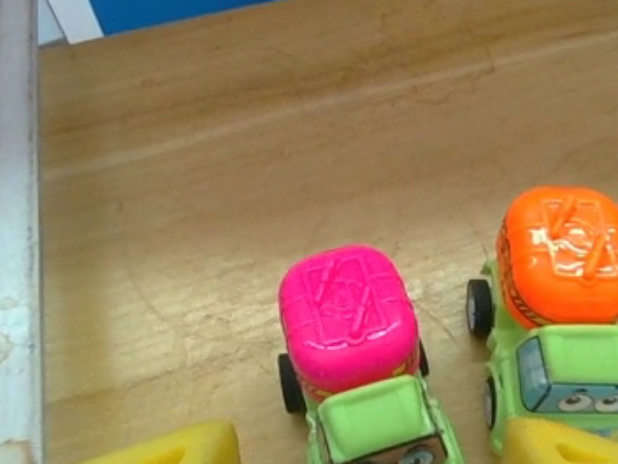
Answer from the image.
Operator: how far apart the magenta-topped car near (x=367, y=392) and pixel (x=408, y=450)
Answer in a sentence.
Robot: A string stretched from the magenta-topped car near (x=367, y=392) to pixel (x=408, y=450) would measure 0.012 m.
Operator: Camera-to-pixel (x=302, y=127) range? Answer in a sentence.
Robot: From where the picture was taken, pixel (x=302, y=127) is about 0.202 m away.
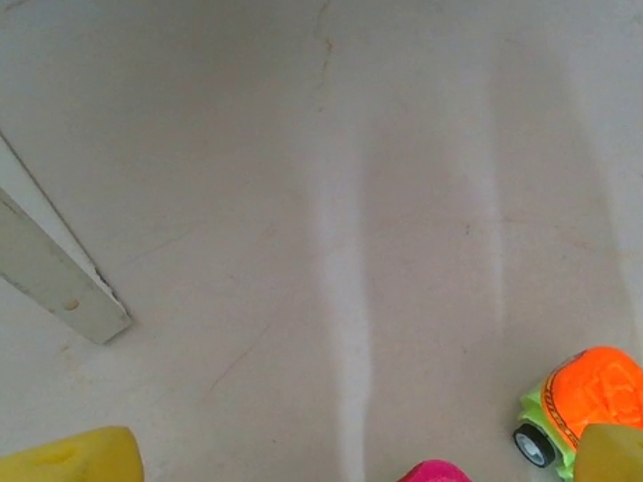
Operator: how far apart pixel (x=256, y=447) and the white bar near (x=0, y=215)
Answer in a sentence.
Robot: A string stretched from pixel (x=256, y=447) to the white bar near (x=0, y=215) would measure 0.094 m.
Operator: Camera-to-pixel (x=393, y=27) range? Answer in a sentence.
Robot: From where the picture was taken, pixel (x=393, y=27) is about 0.224 m away.
